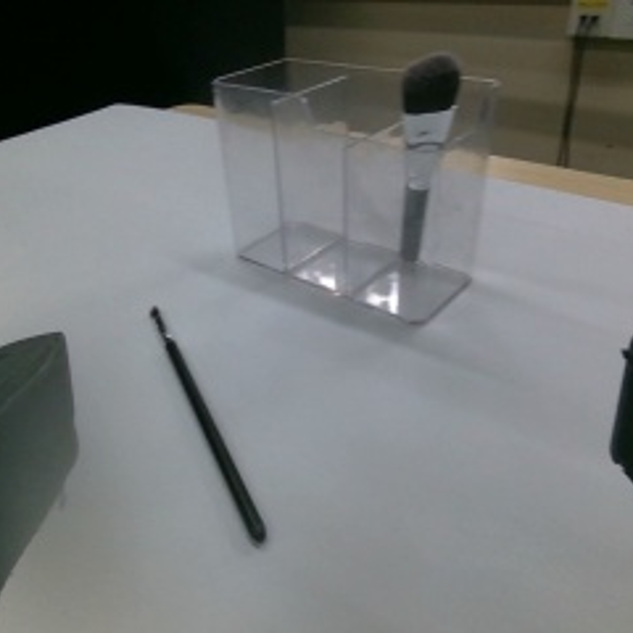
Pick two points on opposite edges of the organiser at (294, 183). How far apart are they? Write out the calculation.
Real span ~ 13.0 cm
Opposite edges: (228, 178), (480, 204)
Span in the image = sqrt((480 - 228)**2 + (204 - 178)**2) = 253 px
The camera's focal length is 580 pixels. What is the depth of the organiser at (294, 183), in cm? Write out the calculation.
Depth = focal length * real span / span in the image = 580 * 13.0 / 253 = 29.8 cm
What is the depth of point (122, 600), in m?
0.171
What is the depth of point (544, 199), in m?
0.380
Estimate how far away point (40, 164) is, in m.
0.504
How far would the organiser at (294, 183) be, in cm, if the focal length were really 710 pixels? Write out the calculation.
Depth = focal length * real span / span in the image = 710 * 13.0 / 253 = 36.5 cm
